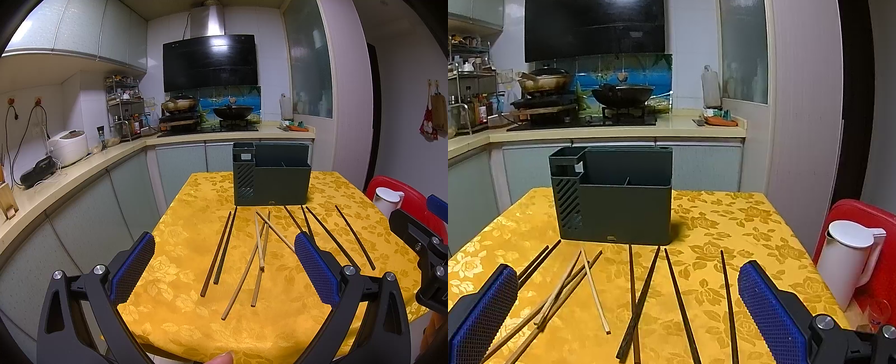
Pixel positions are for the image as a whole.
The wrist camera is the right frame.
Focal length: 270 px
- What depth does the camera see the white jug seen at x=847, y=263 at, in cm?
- 53.2cm
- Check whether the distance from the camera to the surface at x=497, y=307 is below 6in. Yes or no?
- yes
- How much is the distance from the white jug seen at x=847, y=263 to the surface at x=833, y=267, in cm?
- 3.8cm
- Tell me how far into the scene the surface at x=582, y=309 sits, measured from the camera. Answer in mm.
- 315mm
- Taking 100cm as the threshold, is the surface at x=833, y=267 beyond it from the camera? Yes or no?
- no
